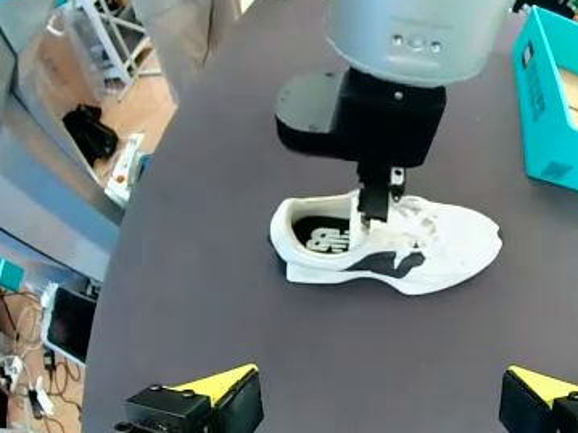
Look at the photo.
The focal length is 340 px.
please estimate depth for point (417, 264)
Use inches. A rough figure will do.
Roughly 14 inches.
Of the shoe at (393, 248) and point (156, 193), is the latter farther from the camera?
yes
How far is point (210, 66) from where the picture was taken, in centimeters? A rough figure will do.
I'd say 67 centimeters.
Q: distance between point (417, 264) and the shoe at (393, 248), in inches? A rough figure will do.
About 2 inches, straight-line.
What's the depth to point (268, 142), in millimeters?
It's 548 millimeters away.
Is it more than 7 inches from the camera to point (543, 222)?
yes
